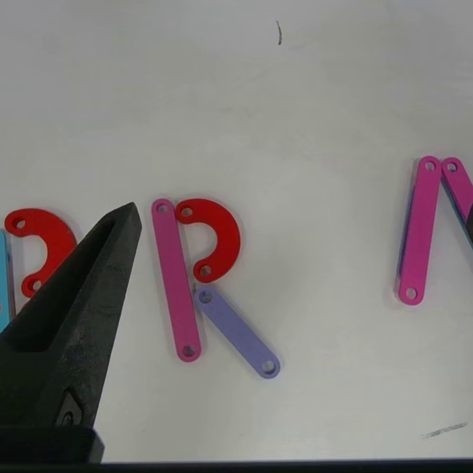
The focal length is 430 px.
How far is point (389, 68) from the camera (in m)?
0.413
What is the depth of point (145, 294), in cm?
33.0
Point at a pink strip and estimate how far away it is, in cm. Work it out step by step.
Pixel: (165, 228)
Endpoints: (161, 199), (190, 361)
Apparent size = sqrt((190 - 161)^2 + (361 - 199)^2) = 165 px
Real size: about 13.1 cm
Depth = focal length * real size / apparent size = 430 * 13.1 / 165 = 34.1 cm
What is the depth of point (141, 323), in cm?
32.4
